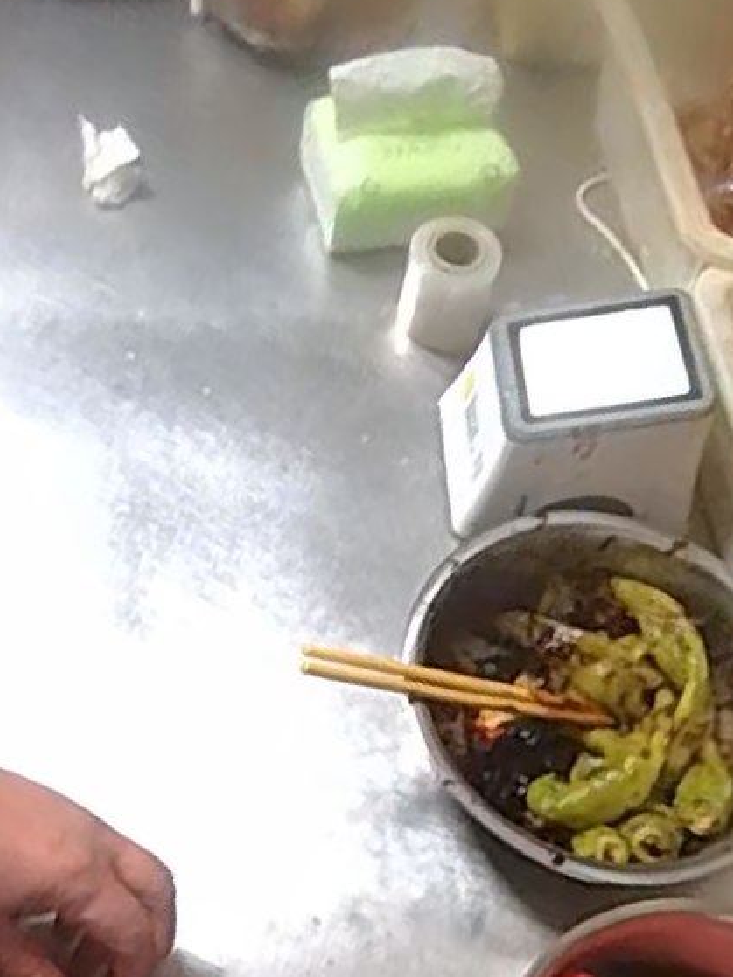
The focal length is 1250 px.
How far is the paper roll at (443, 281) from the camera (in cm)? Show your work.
Edge pixels: (463, 218), (433, 355)
True size ~ 8.4 cm
Size in the image = sqrt((463 - 433)**2 + (355 - 218)**2) = 140 px
Distance from the camera = focal length * true size / size in the image = 1250 * 8.4 / 140 = 75.0 cm
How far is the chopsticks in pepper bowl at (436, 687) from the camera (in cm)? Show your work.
Edge pixels: (299, 659), (612, 720)
True size ~ 14.8 cm
Size in the image = sqrt((612 - 299)**2 + (720 - 659)**2) = 319 px
Distance from the camera = focal length * true size / size in the image = 1250 * 14.8 / 319 = 58.0 cm
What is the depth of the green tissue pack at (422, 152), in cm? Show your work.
Edge pixels: (298, 156), (516, 157)
True size ~ 13.6 cm
Size in the image = sqrt((516 - 298)**2 + (157 - 156)**2) = 218 px
Distance from the camera = focal length * true size / size in the image = 1250 * 13.6 / 218 = 78.0 cm
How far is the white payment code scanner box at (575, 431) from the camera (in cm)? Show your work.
Edge pixels: (437, 416), (711, 416)
True size ~ 14.6 cm
Size in the image = 711 - 437 = 274 px
Distance from the camera = focal length * true size / size in the image = 1250 * 14.6 / 274 = 66.6 cm
